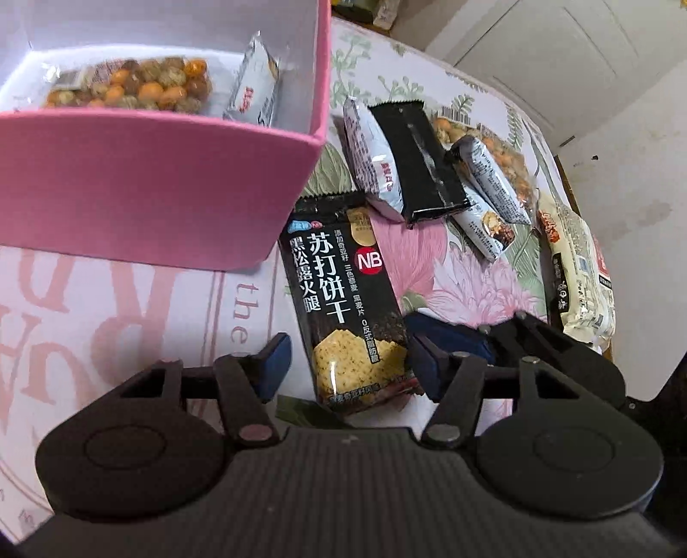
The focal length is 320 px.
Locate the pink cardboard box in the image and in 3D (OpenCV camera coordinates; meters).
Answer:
(150, 180), at (-0.062, -0.027, 0.085)

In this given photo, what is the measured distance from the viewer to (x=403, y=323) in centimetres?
16.9

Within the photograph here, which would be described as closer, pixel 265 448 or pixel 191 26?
pixel 265 448

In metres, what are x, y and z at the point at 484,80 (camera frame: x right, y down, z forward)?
(0.587, -0.796, 1.122)

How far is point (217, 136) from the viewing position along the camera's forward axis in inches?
2.89

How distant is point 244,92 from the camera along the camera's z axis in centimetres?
17.2

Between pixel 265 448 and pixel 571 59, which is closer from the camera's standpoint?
pixel 265 448

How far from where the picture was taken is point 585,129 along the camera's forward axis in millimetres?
1245

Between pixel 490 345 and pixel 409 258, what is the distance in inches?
3.56

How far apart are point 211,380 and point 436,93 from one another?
1.238 ft

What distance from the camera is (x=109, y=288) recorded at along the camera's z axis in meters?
0.136

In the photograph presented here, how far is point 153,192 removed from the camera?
9.1 centimetres

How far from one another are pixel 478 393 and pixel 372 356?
88mm

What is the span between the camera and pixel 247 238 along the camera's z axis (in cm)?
13.0

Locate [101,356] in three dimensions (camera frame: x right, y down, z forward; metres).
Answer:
(-0.124, 0.045, 0.122)

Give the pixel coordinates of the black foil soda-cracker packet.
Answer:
(344, 301)

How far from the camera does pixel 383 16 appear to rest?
1266 mm

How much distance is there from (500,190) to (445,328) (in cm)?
14.4

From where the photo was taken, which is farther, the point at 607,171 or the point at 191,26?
the point at 607,171
